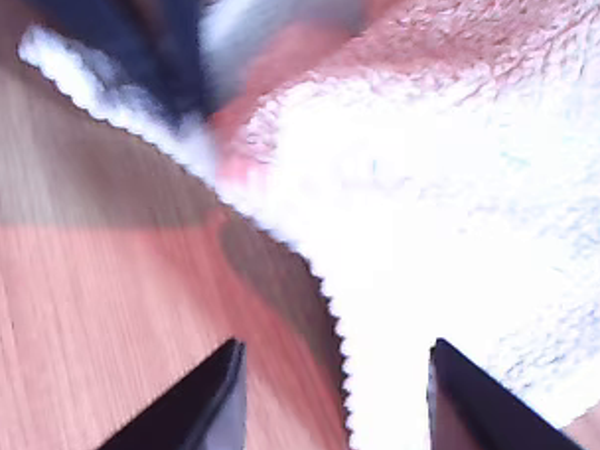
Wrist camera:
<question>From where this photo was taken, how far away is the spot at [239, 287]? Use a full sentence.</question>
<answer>Looking through the camera, the spot at [239, 287] is about 25.7cm away.</answer>
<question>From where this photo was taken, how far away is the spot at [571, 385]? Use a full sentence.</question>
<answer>Looking through the camera, the spot at [571, 385] is about 27.8cm away.</answer>
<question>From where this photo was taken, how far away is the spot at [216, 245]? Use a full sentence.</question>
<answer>Looking through the camera, the spot at [216, 245] is about 25.9cm away.</answer>
